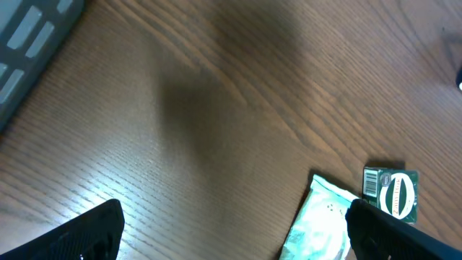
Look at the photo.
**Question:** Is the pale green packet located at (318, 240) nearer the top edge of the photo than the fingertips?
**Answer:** Nope.

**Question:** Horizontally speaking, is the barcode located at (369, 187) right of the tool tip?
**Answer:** Yep.

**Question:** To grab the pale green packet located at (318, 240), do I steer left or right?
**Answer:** Right.

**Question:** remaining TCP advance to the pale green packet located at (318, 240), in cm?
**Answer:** 9.5 centimetres.

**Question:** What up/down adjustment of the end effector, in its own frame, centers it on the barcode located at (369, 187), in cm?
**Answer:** Down 11.2 centimetres.

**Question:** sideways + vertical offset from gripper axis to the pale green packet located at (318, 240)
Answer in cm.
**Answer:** Right 8.9 centimetres; down 13.5 centimetres.

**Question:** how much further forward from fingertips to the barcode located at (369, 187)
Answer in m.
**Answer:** 0.150 metres.

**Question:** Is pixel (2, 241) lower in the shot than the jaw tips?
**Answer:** Yep.

